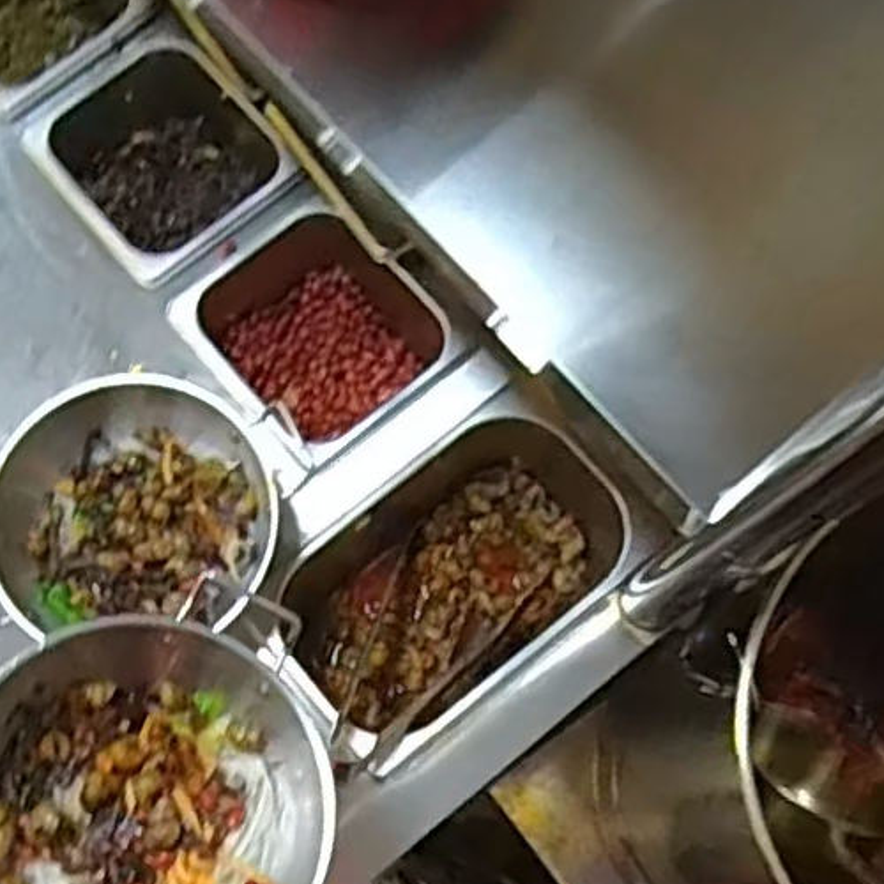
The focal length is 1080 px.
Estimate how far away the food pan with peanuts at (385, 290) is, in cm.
80.3
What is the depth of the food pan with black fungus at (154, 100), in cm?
84.4
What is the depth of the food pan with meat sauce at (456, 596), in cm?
75.7
